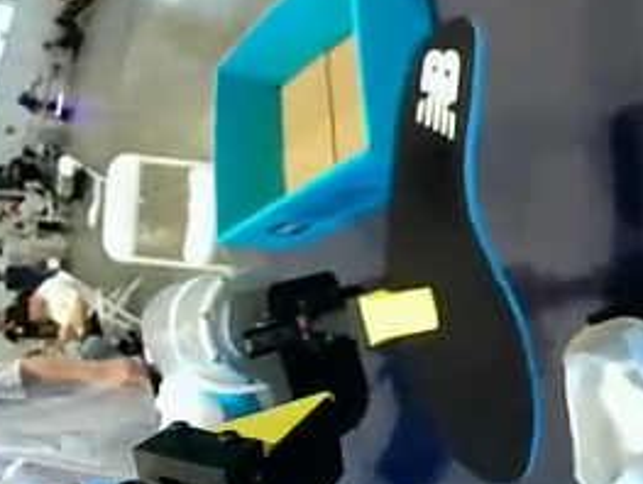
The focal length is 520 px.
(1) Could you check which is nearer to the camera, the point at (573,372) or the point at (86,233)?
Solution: the point at (573,372)
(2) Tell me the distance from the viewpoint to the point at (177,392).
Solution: 476mm
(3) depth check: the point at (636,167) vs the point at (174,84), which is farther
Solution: the point at (174,84)
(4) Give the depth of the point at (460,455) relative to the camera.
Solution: 267mm
